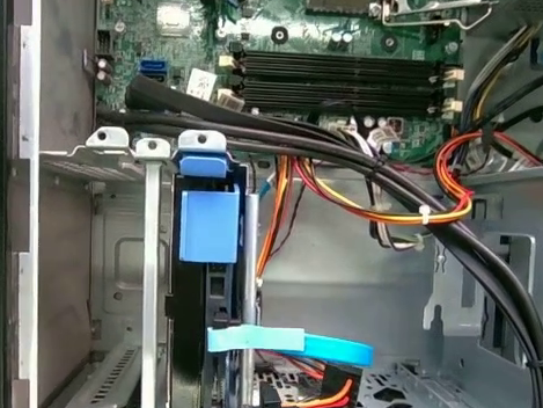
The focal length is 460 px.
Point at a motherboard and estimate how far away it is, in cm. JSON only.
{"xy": [283, 37], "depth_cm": 30.4}
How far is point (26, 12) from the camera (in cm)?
15.3
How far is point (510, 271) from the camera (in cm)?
21.6
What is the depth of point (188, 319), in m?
0.175
